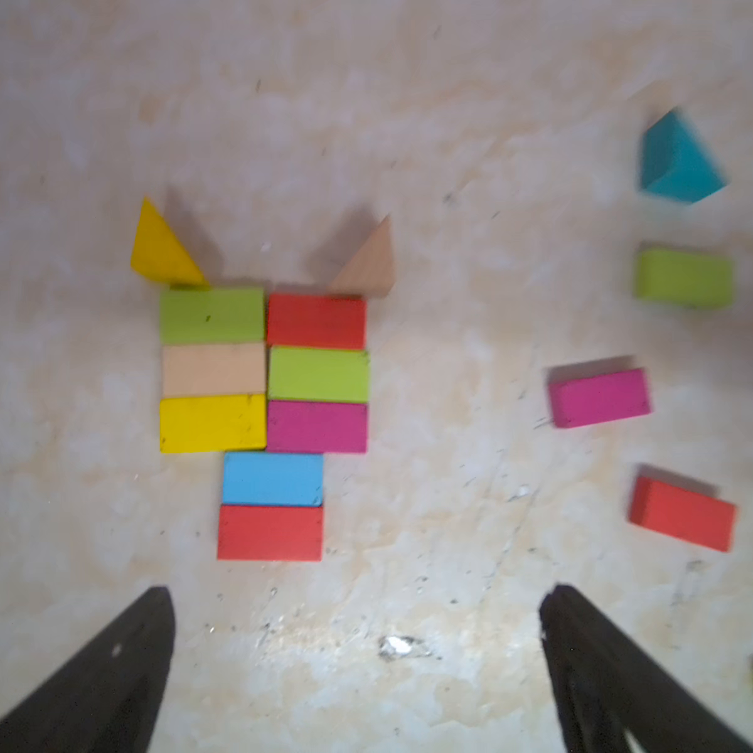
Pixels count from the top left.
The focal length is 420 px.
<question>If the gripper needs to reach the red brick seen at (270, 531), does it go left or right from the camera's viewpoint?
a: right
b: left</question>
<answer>b</answer>
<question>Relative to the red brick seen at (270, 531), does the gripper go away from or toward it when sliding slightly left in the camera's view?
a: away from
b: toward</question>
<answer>b</answer>
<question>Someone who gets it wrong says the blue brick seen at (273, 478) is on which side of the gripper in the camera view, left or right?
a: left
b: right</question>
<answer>b</answer>
